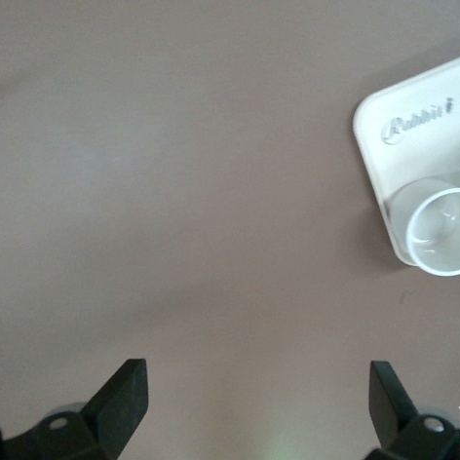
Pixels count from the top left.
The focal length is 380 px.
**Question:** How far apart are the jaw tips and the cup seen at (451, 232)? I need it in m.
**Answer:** The distance from the fingertips to the cup seen at (451, 232) is 0.388 m.

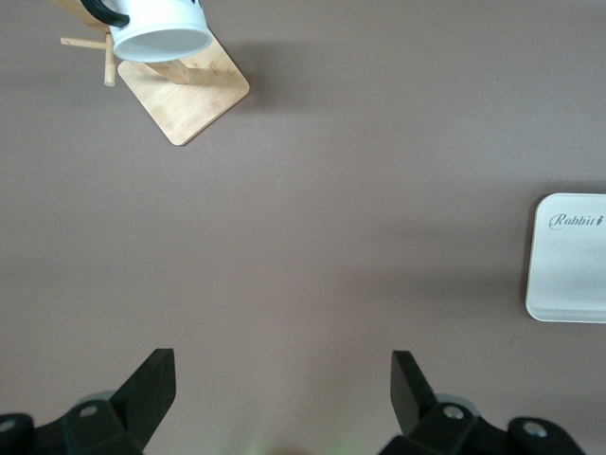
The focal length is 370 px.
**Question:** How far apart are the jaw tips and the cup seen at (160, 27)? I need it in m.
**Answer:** The distance from the fingertips to the cup seen at (160, 27) is 0.306 m.

